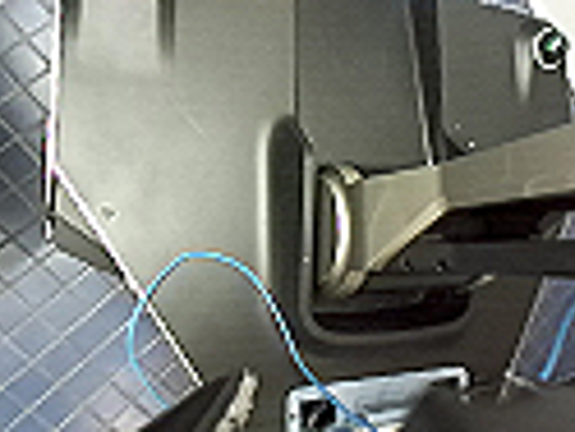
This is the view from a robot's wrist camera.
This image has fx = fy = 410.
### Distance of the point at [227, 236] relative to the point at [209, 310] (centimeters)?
7.0

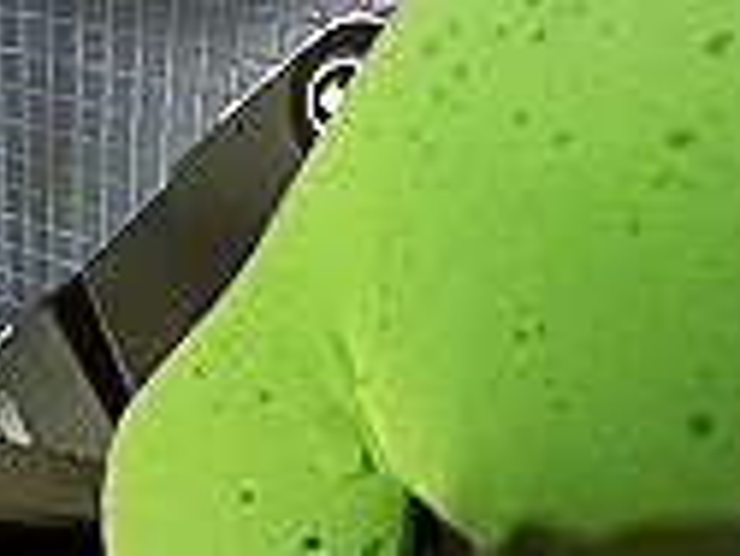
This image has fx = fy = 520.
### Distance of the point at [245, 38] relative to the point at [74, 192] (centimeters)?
37.2

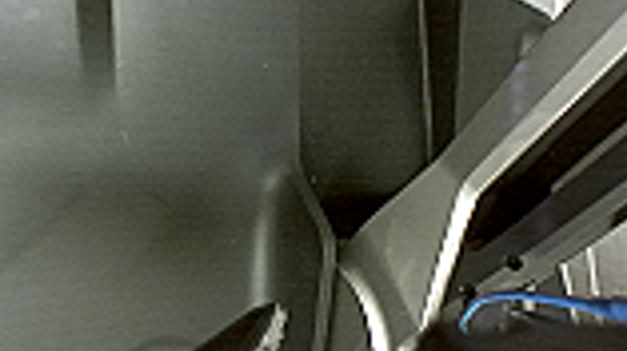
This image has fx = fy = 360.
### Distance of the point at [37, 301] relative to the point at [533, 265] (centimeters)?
26.1

